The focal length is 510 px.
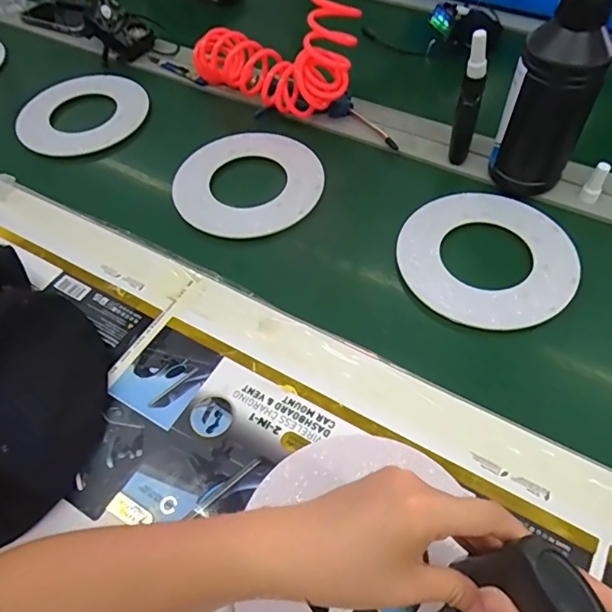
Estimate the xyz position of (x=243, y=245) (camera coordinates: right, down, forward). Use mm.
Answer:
(-76, -74, 620)

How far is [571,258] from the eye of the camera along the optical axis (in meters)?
0.562

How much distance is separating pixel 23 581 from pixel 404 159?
0.619 m

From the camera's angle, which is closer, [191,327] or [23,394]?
[23,394]

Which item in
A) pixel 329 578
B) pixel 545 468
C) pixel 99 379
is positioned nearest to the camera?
pixel 329 578

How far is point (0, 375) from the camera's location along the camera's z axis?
0.448 meters

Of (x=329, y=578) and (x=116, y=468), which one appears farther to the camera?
(x=116, y=468)

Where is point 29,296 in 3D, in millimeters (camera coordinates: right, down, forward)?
(-289, -10, 532)

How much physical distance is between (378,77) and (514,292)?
0.616 m

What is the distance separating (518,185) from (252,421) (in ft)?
1.436

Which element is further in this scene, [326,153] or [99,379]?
[326,153]

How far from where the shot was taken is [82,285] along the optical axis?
0.589 meters

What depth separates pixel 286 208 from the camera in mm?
627

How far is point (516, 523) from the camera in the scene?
26.2 cm

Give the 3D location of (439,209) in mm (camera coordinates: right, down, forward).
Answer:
(161, -117, 614)

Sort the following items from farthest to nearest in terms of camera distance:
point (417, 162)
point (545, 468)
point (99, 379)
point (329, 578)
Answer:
point (417, 162) → point (99, 379) → point (545, 468) → point (329, 578)

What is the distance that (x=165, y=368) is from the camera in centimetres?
51.6

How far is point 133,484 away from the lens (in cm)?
45.1

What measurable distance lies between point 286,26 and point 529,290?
30.75 inches

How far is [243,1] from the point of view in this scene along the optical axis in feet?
3.235

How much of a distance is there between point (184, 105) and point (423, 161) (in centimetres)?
40.8

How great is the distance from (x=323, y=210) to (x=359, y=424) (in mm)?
305

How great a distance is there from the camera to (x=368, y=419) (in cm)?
47.2
